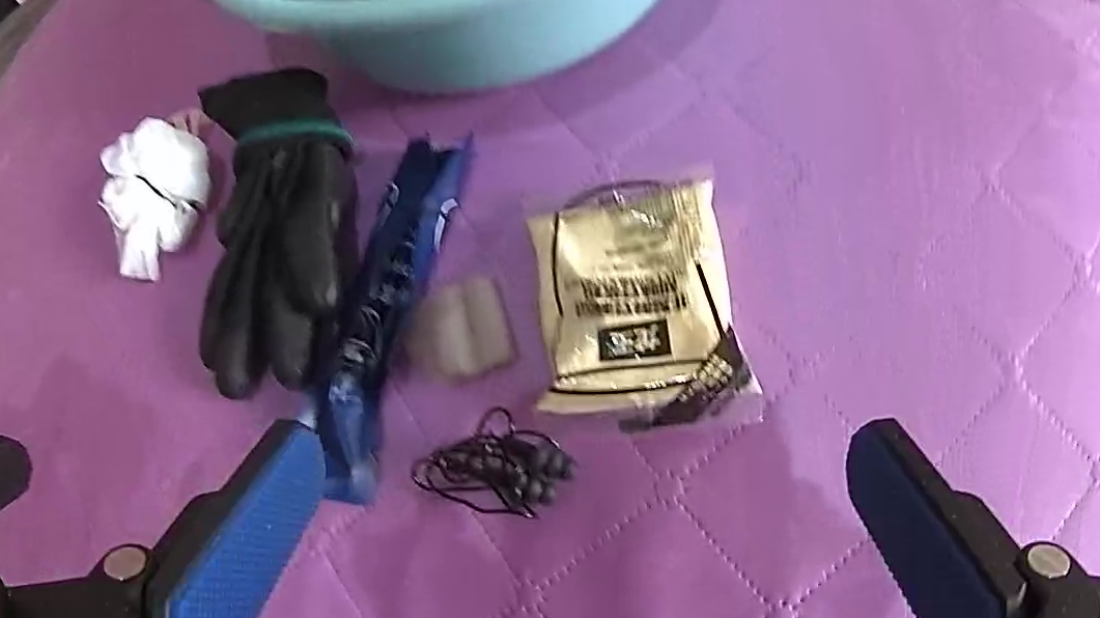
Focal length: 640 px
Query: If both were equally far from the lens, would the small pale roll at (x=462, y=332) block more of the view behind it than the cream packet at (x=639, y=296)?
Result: no
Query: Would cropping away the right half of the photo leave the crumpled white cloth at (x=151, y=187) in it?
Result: yes
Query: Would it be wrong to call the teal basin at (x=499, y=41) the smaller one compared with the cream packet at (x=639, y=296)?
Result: yes
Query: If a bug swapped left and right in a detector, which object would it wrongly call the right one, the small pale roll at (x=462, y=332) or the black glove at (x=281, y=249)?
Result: the black glove
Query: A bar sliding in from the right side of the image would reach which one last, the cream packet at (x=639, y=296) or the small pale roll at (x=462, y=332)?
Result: the small pale roll
